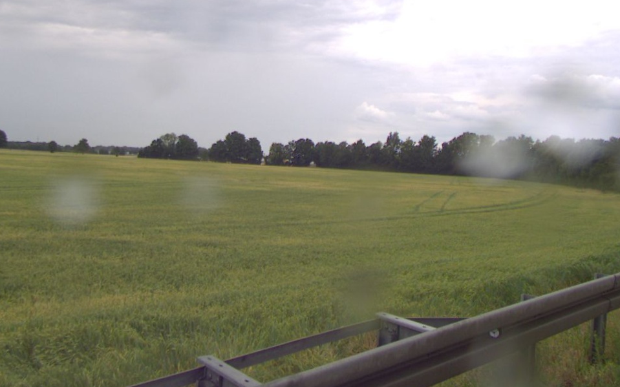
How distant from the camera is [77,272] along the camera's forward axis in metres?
12.9

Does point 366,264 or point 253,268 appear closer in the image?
point 253,268

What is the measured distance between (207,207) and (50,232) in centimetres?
1518

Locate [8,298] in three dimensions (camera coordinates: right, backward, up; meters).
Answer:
(-5.01, -10.18, -1.70)

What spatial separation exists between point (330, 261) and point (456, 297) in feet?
17.6

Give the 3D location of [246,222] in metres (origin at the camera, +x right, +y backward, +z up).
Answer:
(-2.68, -26.91, -1.18)

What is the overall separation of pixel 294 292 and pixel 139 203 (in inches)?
997

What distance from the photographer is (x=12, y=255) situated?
14.3 meters

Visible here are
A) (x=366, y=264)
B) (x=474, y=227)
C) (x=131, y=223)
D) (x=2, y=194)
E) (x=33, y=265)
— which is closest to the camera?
(x=33, y=265)

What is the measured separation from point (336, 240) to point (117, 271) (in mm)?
9827

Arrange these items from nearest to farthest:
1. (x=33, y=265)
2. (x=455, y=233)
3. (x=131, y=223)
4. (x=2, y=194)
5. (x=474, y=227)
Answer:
(x=33, y=265) < (x=131, y=223) < (x=455, y=233) < (x=474, y=227) < (x=2, y=194)

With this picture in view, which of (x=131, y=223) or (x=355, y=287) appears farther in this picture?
(x=131, y=223)

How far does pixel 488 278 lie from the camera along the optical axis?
13340 mm

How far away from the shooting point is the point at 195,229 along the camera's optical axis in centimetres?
2328

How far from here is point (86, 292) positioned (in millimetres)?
11607

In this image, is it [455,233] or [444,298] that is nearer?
[444,298]

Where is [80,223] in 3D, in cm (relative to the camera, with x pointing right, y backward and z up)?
(-825, -2229, -103)

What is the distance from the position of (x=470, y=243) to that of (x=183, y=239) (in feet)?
34.1

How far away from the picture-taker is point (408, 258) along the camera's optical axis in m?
18.1

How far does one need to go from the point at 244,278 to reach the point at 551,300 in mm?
6825

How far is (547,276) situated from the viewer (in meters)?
14.6

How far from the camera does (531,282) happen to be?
13538 mm

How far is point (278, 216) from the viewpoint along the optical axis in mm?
31329
